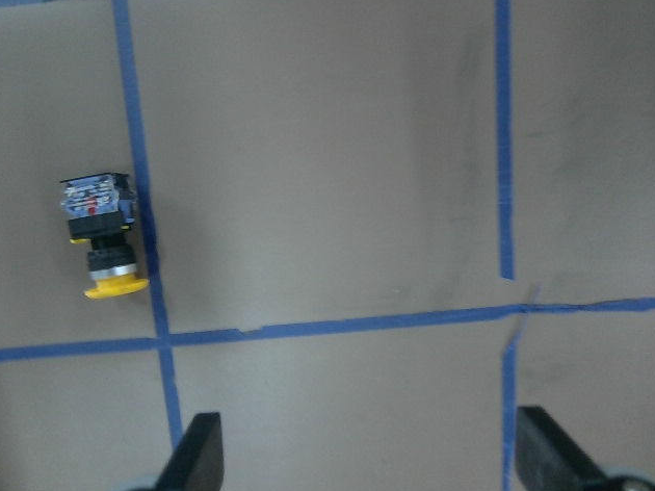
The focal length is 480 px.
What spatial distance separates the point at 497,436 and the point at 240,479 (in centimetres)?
19.1

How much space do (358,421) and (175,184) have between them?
21.1 centimetres

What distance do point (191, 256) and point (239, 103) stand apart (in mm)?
108

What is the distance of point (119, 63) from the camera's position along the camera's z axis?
1.030 ft

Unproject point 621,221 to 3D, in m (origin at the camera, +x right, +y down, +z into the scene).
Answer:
(0.199, -0.017, 0.325)

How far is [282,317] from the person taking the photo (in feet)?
1.11

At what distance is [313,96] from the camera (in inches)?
12.41

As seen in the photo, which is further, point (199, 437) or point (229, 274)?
point (229, 274)

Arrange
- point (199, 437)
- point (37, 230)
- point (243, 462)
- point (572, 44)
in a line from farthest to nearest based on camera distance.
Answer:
point (243, 462) > point (37, 230) > point (572, 44) > point (199, 437)

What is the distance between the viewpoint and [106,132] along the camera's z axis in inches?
12.64

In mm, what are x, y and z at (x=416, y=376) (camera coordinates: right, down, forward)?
(63, 93, 344)

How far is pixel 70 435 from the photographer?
35.4 centimetres

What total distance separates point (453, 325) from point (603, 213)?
0.12 meters

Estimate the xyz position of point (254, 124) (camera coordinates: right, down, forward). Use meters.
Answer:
(-0.048, -0.080, 0.319)

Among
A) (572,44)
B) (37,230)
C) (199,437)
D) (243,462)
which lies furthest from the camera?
(243,462)

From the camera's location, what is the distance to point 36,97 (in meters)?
0.32

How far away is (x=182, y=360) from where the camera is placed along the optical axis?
34.4 cm

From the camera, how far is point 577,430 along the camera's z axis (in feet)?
1.15

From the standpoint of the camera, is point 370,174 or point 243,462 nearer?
point 370,174

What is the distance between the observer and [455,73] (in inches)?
12.28

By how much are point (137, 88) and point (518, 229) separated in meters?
0.27

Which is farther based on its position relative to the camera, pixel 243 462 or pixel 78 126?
pixel 243 462

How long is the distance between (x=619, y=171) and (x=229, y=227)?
0.866 feet
